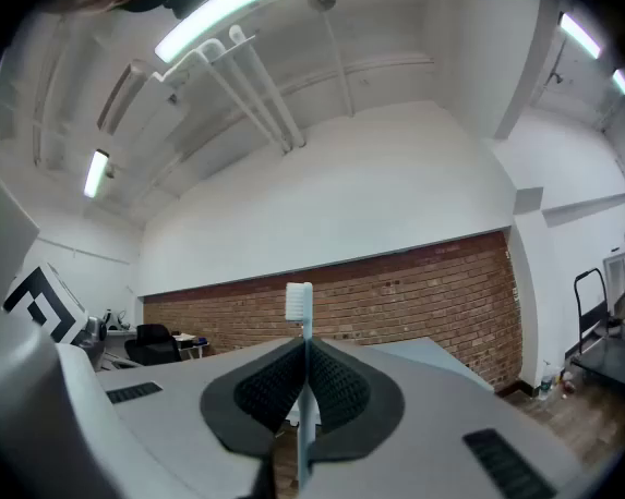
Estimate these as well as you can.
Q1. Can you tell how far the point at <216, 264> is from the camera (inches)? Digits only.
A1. 66.6

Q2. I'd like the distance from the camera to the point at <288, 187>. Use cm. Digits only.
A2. 162.2

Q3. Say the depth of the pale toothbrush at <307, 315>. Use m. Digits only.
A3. 0.102

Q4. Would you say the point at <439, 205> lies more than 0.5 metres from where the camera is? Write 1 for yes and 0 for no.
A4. 1

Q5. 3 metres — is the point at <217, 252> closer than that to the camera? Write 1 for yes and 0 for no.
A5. 1

